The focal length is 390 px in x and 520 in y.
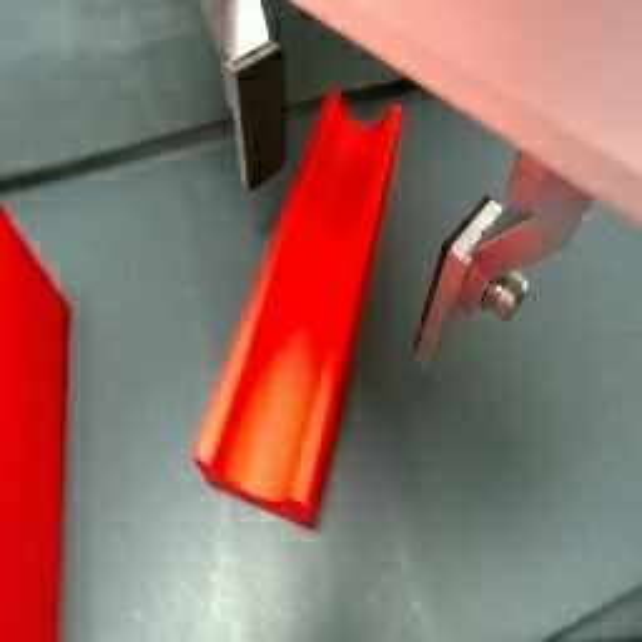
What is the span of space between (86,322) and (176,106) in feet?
0.319

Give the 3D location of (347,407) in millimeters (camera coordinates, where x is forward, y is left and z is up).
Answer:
(149, -13, -24)

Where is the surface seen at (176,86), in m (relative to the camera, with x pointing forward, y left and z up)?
(0.204, 0.072, 0.093)

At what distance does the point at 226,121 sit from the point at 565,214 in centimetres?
17.9

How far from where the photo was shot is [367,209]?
0.162 m

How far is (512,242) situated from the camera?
8.8 centimetres

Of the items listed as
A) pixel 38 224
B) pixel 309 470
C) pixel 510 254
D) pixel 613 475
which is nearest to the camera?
pixel 510 254

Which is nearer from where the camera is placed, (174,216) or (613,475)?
(613,475)

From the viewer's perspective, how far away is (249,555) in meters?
0.128

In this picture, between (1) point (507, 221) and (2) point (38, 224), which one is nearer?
(1) point (507, 221)

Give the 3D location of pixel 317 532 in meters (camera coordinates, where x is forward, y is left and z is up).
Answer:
(0.131, -0.001, -0.052)

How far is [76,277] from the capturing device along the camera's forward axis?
0.178 meters

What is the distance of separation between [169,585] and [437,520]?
0.089 m

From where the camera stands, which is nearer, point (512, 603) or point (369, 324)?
point (512, 603)

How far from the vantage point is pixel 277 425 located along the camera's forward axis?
135 millimetres

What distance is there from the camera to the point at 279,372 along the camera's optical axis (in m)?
0.143

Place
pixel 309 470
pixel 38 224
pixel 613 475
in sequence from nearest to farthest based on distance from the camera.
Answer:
1. pixel 309 470
2. pixel 613 475
3. pixel 38 224

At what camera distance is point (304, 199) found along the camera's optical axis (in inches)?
6.67

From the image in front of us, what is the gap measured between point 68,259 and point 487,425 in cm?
19.0

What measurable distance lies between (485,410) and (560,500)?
32 millimetres

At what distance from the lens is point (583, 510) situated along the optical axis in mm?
132

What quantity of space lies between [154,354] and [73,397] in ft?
0.105

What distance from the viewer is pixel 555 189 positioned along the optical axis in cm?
7.8
